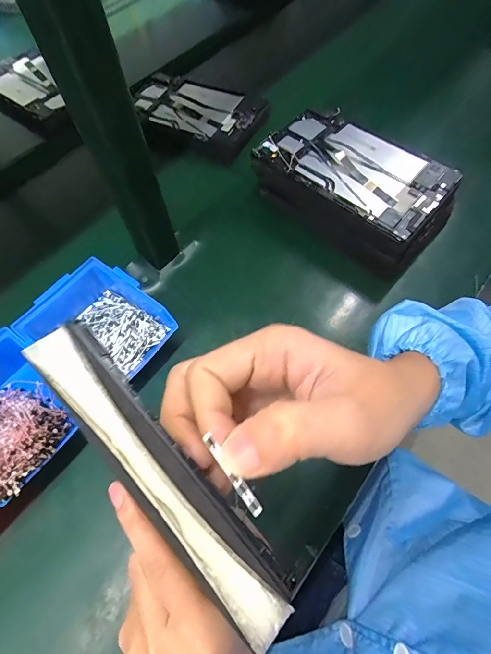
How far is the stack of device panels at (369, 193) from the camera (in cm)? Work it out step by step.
Edges: (272, 133), (431, 242)
Actual span ≈ 27.2 cm
Apparent span = √((431 − 272)² + (242 − 133)²) = 193 px
Focal length ≈ 360 px
Depth = focal length × actual span / apparent span = 360 × 27.2 / 193 = 50.7 cm
